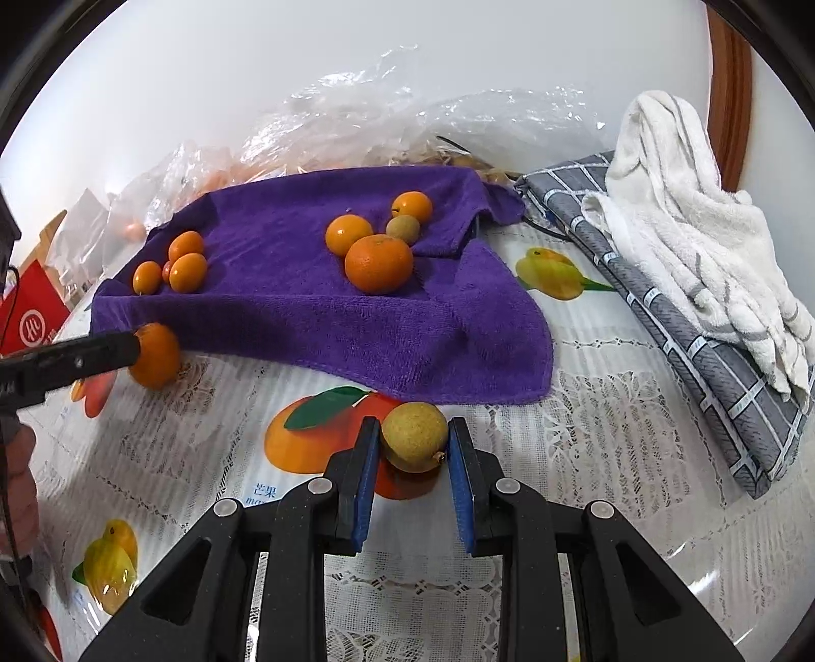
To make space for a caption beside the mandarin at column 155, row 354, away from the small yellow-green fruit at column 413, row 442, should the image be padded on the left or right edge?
Left.
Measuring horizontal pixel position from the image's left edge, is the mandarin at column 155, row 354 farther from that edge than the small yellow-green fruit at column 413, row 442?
No.
